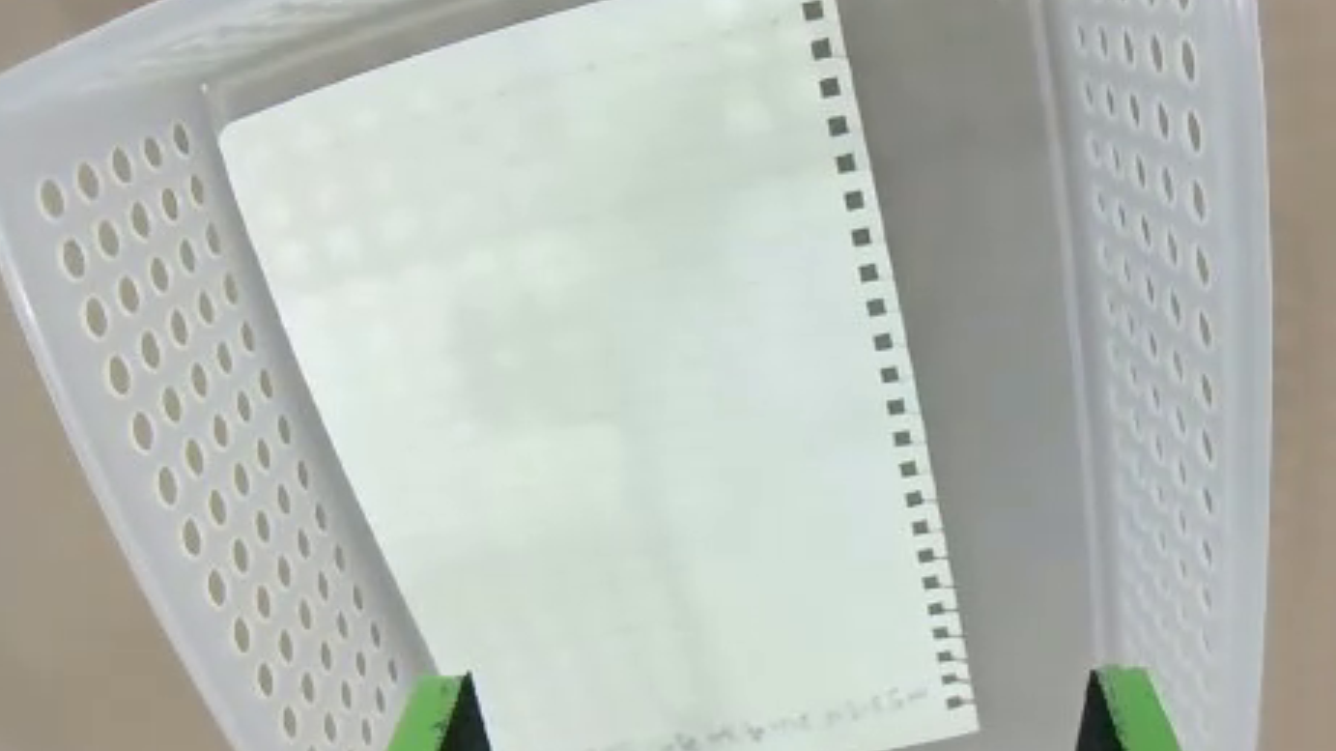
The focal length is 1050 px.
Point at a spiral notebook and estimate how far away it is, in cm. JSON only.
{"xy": [569, 245], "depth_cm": 22.5}
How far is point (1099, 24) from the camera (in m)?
0.193
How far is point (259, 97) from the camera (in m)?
0.205
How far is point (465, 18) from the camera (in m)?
0.202
